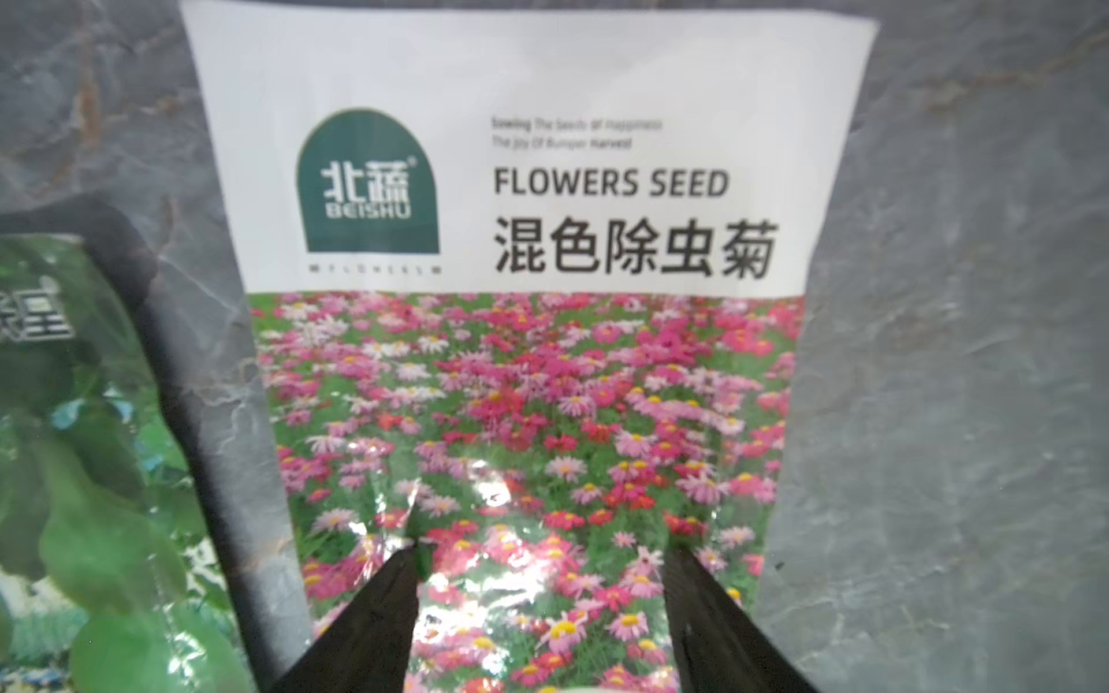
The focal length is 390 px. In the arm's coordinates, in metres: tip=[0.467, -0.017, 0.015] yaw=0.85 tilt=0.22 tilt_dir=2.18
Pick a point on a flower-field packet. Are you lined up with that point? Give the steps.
Flower-field packet: pixel (525, 200)
Spot straight below the gripper: (545, 564)
Offset right in the picture ≈ -0.004 m
Offset up in the picture ≈ 0.079 m
Picture right, in the arm's axes = (cos(yaw), sin(yaw)) = (cos(0.85), sin(0.85)) = (0.660, 0.751)
Picture up, in the arm's axes = (-sin(yaw), cos(yaw)) = (-0.751, 0.660)
Move = offset right · picture right + offset up · picture up = -0.004 · (0.660, 0.751) + 0.079 · (-0.751, 0.660) = (-0.062, 0.049) m
Target = tip + move = (0.467, -0.017) + (-0.062, 0.049) = (0.405, 0.032) m
Distance to move = √((-0.062)² + 0.049²) = 0.079 m
Lined up (within 0.02 m)? 0.079 ≥ 0.02, so no
